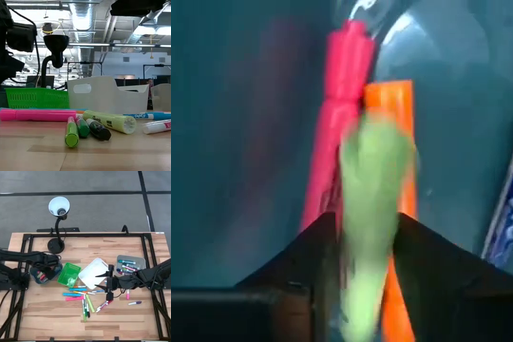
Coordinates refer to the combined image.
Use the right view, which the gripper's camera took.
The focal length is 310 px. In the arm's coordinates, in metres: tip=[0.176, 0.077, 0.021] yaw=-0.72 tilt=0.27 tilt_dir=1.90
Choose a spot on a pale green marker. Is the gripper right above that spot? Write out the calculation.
Pale green marker: at (369, 181)
Spot straight below the gripper: (366, 227)
Offset right in the picture ≈ 0.002 m
Offset up in the picture ≈ 0.019 m
Picture right, in the arm's axes = (cos(yaw), sin(yaw)) = (cos(-0.72), sin(-0.72)) = (0.752, -0.659)
Picture up, in the arm's axes = (-sin(yaw), cos(yaw)) = (0.659, 0.752)
Move = offset right × picture right + offset up × picture up = 0.002 × (0.752, -0.659) + 0.019 × (0.659, 0.752) = (0.014, 0.013) m
Goal = tip + move = (0.176, 0.077) + (0.014, 0.013) = (0.190, 0.090) m
Distance to move = √(0.014² + 0.013²) = 0.019 m
Lined up (within 0.02 m)? 0.019 < 0.02, so yes
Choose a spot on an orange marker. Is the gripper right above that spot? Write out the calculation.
Orange marker: at (397, 105)
Spot straight below the gripper: (366, 227)
Offset right in the picture ≈ 0.008 m
Offset up in the picture ≈ 0.042 m
Picture right, in the arm's axes = (cos(yaw), sin(yaw)) = (cos(-0.72), sin(-0.72)) = (0.752, -0.659)
Picture up, in the arm's axes = (-sin(yaw), cos(yaw)) = (0.659, 0.752)
Move = offset right × picture right + offset up × picture up = 0.008 × (0.752, -0.659) + 0.042 × (0.659, 0.752) = (0.034, 0.026) m
Goal = tip + move = (0.176, 0.077) + (0.034, 0.026) = (0.210, 0.103) m
Distance to move = √(0.034² + 0.026²) = 0.043 m
Lined up (within 0.02 m)? 0.043 ≥ 0.02, so no
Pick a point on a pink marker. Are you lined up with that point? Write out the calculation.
Pink marker: at (340, 124)
Spot straight below the gripper: (366, 227)
Offset right in the picture ≈ -0.012 m
Offset up in the picture ≈ 0.035 m
Picture right, in the arm's axes = (cos(yaw), sin(yaw)) = (cos(-0.72), sin(-0.72)) = (0.752, -0.659)
Picture up, in the arm's axes = (-sin(yaw), cos(yaw)) = (0.659, 0.752)
Move = offset right × picture right + offset up × picture up = -0.012 × (0.752, -0.659) + 0.035 × (0.659, 0.752) = (0.014, 0.034) m
Goal = tip + move = (0.176, 0.077) + (0.014, 0.034) = (0.190, 0.111) m
Distance to move = √(0.014² + 0.034²) = 0.037 m
Lined up (within 0.02 m)? 0.037 ≥ 0.02, so no
